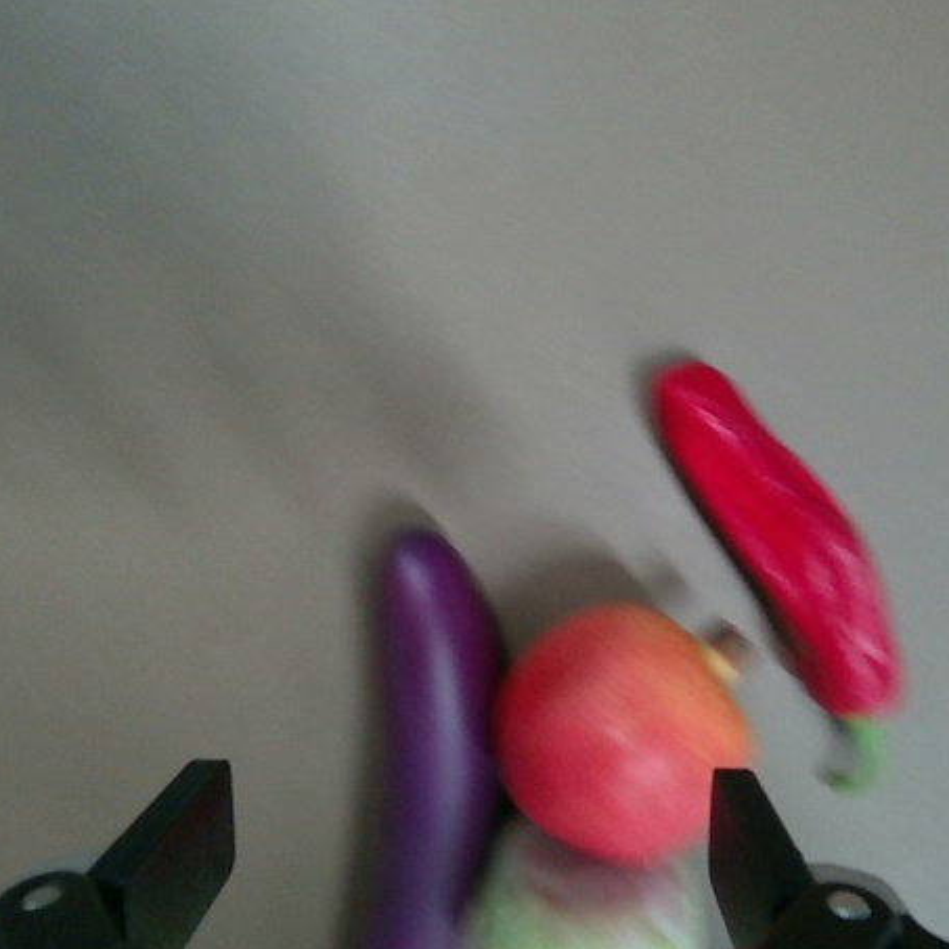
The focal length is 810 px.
- Is the separation between the red chili pepper and the tool tip below 30 centimetres?
A) Yes
B) No
- A
- gripper to the purple eggplant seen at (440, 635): go left or go right?
A) left
B) right
- A
